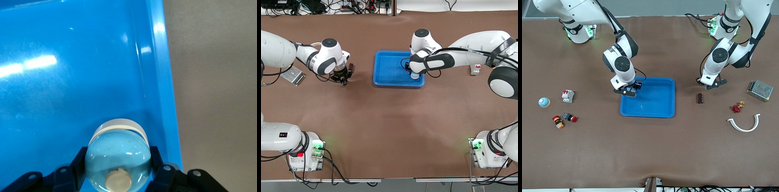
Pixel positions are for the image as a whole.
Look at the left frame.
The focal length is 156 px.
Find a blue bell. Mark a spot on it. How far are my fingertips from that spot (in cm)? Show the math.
Where the fingertips would meet: pixel (119, 152), depth: about 16.4 cm
Blue bell: pixel (118, 158), depth: about 11.7 cm
Forward = object depth - fingertip depth = 11.7 - 16.4 = -4.7 cm
Right of the fingertips: about 0.3 cm
Down from the fingertips: about -1.3 cm
Total distance = sqrt(forward^2 + right^2 + down^2) = sqrt((-4.7)^2 + 0.3^2 + (-1.3)^2) = 4.9 cm
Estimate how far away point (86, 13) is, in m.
0.15
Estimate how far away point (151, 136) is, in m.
0.18
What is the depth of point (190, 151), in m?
0.19
